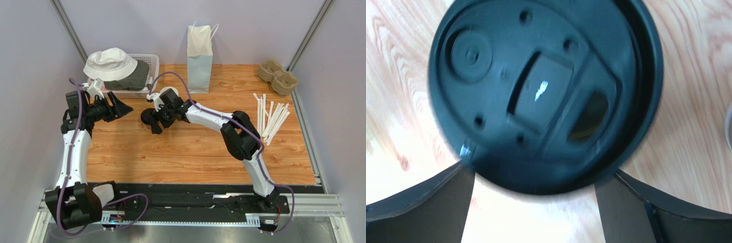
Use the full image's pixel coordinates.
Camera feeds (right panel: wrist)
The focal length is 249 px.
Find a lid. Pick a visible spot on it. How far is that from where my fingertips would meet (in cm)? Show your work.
Where the fingertips would meet: at (532, 165), depth: about 14.9 cm
Lid: at (545, 86), depth: about 7.9 cm
Ahead = object depth - fingertip depth = 7.9 - 14.9 = -7.0 cm
Right of the fingertips: about 0.4 cm
Down from the fingertips: about -3.3 cm
Distance = sqrt(ahead^2 + right^2 + down^2) = sqrt((-7.0)^2 + 0.4^2 + (-3.3)^2) = 7.7 cm
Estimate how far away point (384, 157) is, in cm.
24.0
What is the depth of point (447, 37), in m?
0.09
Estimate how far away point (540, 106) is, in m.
0.08
